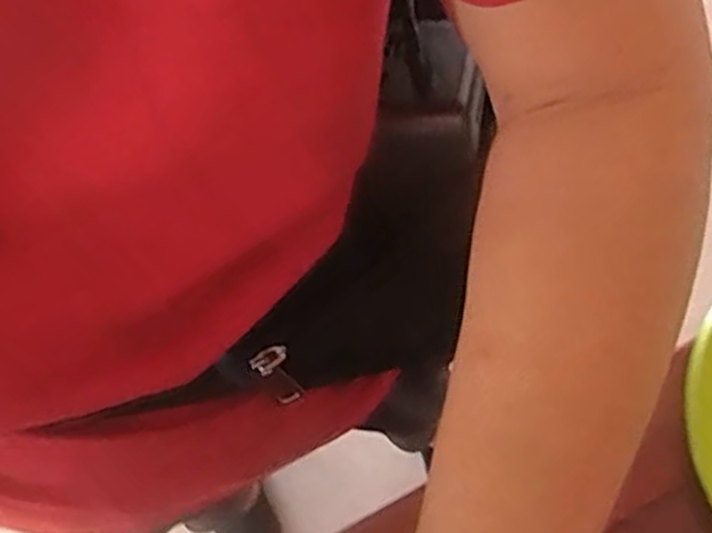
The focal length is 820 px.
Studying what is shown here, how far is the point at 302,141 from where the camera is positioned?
235 millimetres

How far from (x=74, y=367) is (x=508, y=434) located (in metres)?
0.142

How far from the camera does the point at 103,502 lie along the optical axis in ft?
1.158

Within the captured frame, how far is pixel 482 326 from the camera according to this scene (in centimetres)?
21.3

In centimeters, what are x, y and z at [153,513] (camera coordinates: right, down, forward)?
(-8.6, 10.8, 37.4)

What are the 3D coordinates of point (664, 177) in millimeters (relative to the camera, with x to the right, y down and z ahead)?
(79, -23, 201)

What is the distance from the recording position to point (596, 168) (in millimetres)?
205

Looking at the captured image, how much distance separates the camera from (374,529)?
54.6 cm

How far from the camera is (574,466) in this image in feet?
0.618

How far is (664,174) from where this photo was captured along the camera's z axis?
0.201 meters

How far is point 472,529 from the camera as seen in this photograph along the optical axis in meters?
0.190

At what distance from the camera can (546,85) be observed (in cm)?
21.2

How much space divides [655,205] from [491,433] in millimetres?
71

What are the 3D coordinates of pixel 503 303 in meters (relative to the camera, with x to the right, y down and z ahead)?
(0.038, 0.009, 0.207)
